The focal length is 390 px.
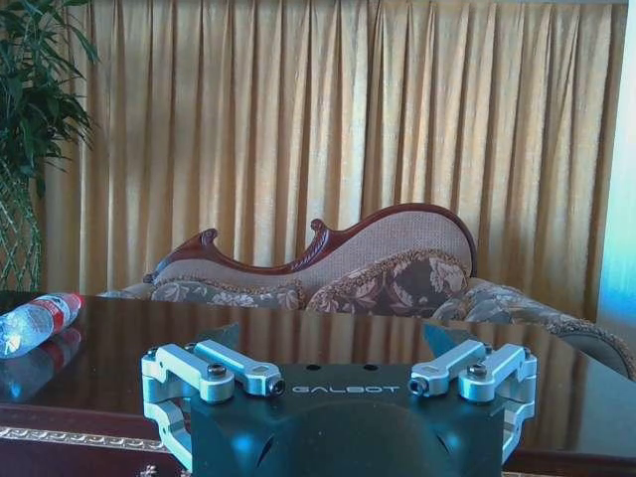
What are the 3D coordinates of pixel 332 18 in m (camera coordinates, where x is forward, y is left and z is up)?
(2.432, -0.115, 1.404)

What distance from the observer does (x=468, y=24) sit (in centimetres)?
242.2

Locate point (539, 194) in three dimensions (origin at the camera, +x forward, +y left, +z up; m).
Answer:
(2.457, -1.430, 0.298)

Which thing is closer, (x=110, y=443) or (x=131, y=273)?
(x=110, y=443)

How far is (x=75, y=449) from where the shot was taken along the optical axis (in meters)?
0.414

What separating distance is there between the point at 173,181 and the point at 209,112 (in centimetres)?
50.8

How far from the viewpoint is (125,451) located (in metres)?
0.411

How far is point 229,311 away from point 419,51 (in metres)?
2.300

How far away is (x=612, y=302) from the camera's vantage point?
198.4 cm

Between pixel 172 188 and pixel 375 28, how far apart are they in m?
1.663

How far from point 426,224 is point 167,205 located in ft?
5.521

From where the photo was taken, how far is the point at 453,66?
8.027ft

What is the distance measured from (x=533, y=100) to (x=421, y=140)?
735 millimetres

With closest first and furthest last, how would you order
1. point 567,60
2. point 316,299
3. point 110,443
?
point 110,443 < point 316,299 < point 567,60

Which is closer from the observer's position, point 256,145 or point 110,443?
point 110,443

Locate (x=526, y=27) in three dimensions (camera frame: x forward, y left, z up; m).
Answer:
(2.409, -1.325, 1.338)

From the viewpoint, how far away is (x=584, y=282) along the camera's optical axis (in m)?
2.461

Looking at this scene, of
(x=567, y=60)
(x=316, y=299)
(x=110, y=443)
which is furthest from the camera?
(x=567, y=60)

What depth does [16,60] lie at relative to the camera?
1938 mm

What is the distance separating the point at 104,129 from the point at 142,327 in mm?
2353

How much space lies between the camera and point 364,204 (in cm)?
247.3

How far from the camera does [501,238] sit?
2502mm

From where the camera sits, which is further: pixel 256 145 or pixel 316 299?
pixel 256 145
